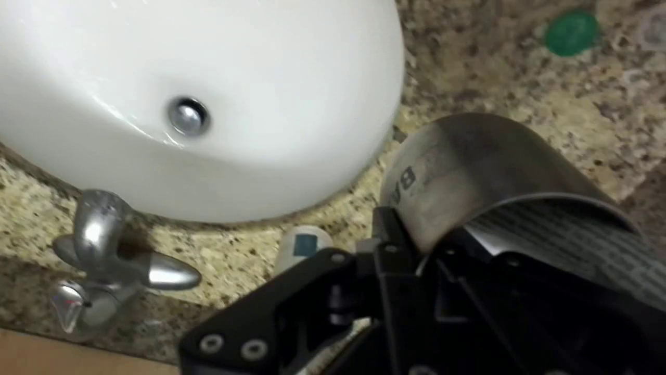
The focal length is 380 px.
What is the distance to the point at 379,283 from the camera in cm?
10.3

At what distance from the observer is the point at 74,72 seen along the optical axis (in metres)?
0.317

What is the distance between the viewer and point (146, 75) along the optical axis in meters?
0.321

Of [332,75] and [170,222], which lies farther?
[170,222]

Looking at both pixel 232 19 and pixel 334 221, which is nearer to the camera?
pixel 232 19

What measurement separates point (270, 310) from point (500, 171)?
9.1 cm

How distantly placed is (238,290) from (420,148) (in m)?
0.359

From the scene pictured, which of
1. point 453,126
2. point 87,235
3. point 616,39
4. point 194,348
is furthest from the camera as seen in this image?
point 87,235

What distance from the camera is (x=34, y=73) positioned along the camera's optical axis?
1.044 ft

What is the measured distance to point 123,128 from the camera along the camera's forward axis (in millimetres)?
349

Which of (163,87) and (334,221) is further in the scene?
(334,221)

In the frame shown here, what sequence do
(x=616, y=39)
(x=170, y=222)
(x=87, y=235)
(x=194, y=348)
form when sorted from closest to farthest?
(x=194, y=348), (x=616, y=39), (x=87, y=235), (x=170, y=222)

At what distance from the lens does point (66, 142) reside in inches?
13.98

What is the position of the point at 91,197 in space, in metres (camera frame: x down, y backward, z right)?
(0.006, -0.313, -0.197)

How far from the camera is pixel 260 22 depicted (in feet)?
0.965

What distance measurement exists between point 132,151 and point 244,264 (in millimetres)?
165

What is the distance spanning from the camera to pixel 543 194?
0.122 m

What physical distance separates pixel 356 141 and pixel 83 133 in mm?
252

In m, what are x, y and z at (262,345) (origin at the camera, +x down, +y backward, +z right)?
(0.035, -0.086, -0.016)

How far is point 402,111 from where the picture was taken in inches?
12.73

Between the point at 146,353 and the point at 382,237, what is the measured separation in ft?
1.233

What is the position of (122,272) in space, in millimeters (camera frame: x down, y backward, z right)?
(84, -385, -212)

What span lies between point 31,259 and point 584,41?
58.7cm
